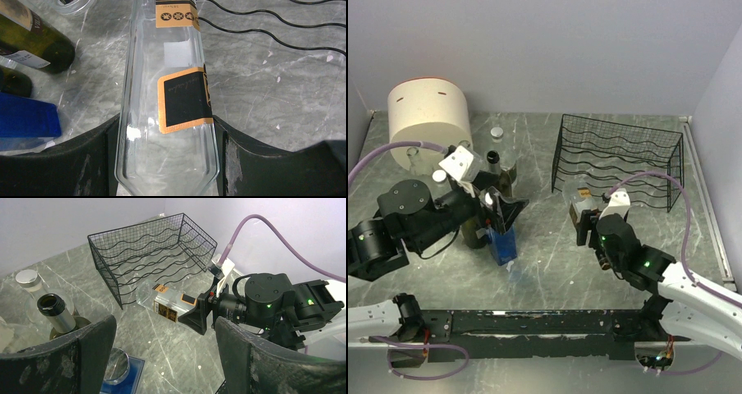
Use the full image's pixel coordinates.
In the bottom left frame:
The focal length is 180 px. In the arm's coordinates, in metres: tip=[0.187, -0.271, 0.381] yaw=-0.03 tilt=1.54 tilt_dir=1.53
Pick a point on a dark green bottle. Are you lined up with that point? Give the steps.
Dark green bottle: at (57, 316)
Spot straight below the gripper: (143, 392)
Error right in the image: about -0.134 m
Error up in the image: about 0.046 m
Image right, in the arm's axes = (cos(yaw), sin(yaw)) = (cos(-0.03), sin(-0.03)) = (1.000, -0.030)
Image up, in the arm's axes = (-sin(yaw), cos(yaw)) = (0.030, 1.000)
Move = error right * image right + error up * image up = -0.134 * (1.000, -0.030) + 0.046 * (0.030, 1.000) = (-0.133, 0.050) m
Goal = tip + move = (0.187, -0.271) + (-0.133, 0.050) = (0.054, -0.221) m
Length of the move = sqrt((-0.133)^2 + 0.050^2) = 0.142 m
Lined up (within 0.02 m)? 0.142 >= 0.02, so no
